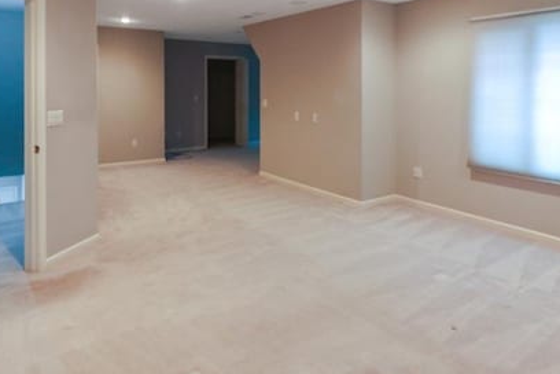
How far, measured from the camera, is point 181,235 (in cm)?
490

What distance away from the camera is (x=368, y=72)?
238 inches

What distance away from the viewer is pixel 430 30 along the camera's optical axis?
5838 millimetres

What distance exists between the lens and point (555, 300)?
343 centimetres

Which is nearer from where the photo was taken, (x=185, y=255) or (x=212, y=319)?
(x=212, y=319)

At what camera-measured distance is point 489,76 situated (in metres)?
5.19

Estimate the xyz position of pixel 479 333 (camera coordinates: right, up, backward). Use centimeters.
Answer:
(115, -84, -293)

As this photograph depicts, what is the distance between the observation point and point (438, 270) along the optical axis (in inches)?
158

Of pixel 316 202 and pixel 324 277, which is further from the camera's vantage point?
pixel 316 202

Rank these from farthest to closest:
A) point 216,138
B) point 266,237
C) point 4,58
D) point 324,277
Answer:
1. point 216,138
2. point 4,58
3. point 266,237
4. point 324,277

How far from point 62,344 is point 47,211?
62.3 inches

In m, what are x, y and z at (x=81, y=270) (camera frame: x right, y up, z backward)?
(-1.52, -0.64, -3.97)

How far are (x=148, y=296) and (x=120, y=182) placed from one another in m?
4.55

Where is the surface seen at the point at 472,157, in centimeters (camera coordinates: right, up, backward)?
(202, 30, -544)

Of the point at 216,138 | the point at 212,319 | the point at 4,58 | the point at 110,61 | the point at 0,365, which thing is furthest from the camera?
the point at 216,138

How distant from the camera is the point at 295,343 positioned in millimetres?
2803

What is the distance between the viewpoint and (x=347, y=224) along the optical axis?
17.7ft

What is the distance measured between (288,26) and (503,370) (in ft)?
18.7

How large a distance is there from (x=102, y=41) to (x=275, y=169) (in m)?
3.80

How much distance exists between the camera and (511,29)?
494 centimetres

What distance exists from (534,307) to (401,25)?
392 centimetres

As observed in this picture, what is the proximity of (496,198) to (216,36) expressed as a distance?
685 centimetres

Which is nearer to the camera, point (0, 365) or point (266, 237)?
point (0, 365)
